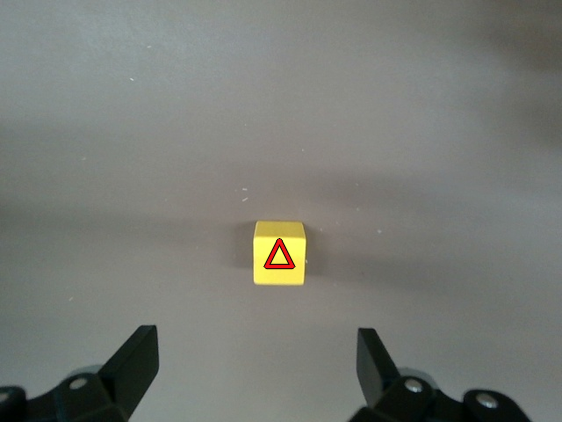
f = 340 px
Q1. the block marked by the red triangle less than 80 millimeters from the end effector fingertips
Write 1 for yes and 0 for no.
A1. 0

